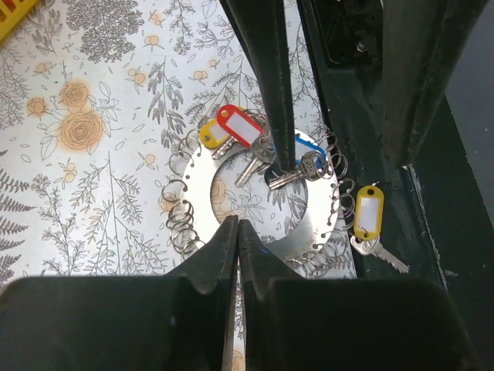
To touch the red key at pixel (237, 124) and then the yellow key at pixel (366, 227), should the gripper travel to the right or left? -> Right
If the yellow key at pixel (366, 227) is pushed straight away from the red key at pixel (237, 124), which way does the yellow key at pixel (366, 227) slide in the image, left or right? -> Right
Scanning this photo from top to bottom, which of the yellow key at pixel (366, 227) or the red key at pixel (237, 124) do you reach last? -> The yellow key
